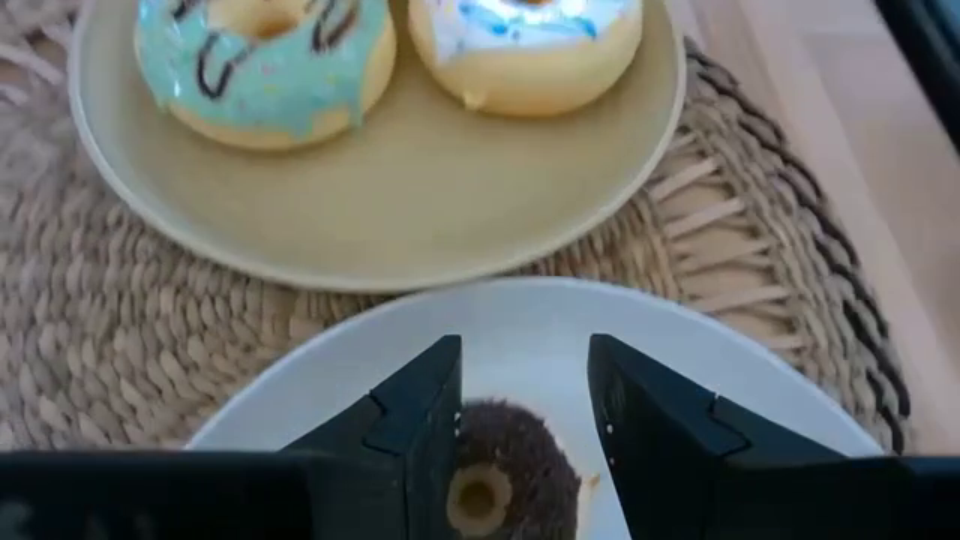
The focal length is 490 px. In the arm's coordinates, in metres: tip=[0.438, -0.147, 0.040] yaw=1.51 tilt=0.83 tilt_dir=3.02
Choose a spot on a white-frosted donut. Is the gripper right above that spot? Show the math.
White-frosted donut: at (525, 45)
Where the gripper would land: (517, 386)
Error right in the image: about 0.003 m
Error up in the image: about 0.099 m
Image right, in the arm's axes = (cos(yaw), sin(yaw)) = (cos(1.51), sin(1.51)) = (0.061, 0.998)
Image up, in the arm's axes = (-sin(yaw), cos(yaw)) = (-0.998, 0.061)
Move = error right * image right + error up * image up = 0.003 * (0.061, 0.998) + 0.099 * (-0.998, 0.061) = (-0.099, 0.009) m
New position = tip + move = (0.438, -0.147) + (-0.099, 0.009) = (0.339, -0.138) m
Length of the move = sqrt((-0.099)^2 + 0.009^2) = 0.099 m
Lined up (within 0.02 m)? 0.099 >= 0.02, so no
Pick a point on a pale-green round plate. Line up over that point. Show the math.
Pale-green round plate: at (390, 210)
Where the gripper would land: (517, 386)
Error right in the image: about -0.040 m
Error up in the image: about 0.059 m
Image right, in the arm's axes = (cos(yaw), sin(yaw)) = (cos(1.51), sin(1.51)) = (0.061, 0.998)
Image up, in the arm's axes = (-sin(yaw), cos(yaw)) = (-0.998, 0.061)
Move = error right * image right + error up * image up = -0.040 * (0.061, 0.998) + 0.059 * (-0.998, 0.061) = (-0.061, -0.036) m
New position = tip + move = (0.438, -0.147) + (-0.061, -0.036) = (0.377, -0.183) m
Length of the move = sqrt((-0.061)^2 + (-0.036)^2) = 0.071 m
Lined up already (within 0.02 m)? 0.071 >= 0.02, so no
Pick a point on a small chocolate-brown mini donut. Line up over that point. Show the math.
Small chocolate-brown mini donut: at (503, 477)
Where the gripper would land: (517, 386)
Error right in the image: about -0.006 m
Error up in the image: about -0.023 m
Image right, in the arm's axes = (cos(yaw), sin(yaw)) = (cos(1.51), sin(1.51)) = (0.061, 0.998)
Image up, in the arm's axes = (-sin(yaw), cos(yaw)) = (-0.998, 0.061)
Move = error right * image right + error up * image up = -0.006 * (0.061, 0.998) + (-0.023) * (-0.998, 0.061) = (0.023, -0.007) m
New position = tip + move = (0.438, -0.147) + (0.023, -0.007) = (0.461, -0.154) m
Length of the move = sqrt(0.023^2 + (-0.007)^2) = 0.024 m
Lined up already (within 0.02 m)? 0.024 >= 0.02, so no
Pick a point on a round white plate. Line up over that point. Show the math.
Round white plate: at (720, 375)
Where the gripper would land: (517, 386)
Error right in the image: about 0.053 m
Error up in the image: about 0.001 m
Image right, in the arm's axes = (cos(yaw), sin(yaw)) = (cos(1.51), sin(1.51)) = (0.061, 0.998)
Image up, in the arm's axes = (-sin(yaw), cos(yaw)) = (-0.998, 0.061)
Move = error right * image right + error up * image up = 0.053 * (0.061, 0.998) + 0.001 * (-0.998, 0.061) = (0.002, 0.053) m
New position = tip + move = (0.438, -0.147) + (0.002, 0.053) = (0.440, -0.094) m
Length of the move = sqrt(0.002^2 + 0.053^2) = 0.053 m
Lined up already (within 0.02 m)? 0.053 >= 0.02, so no
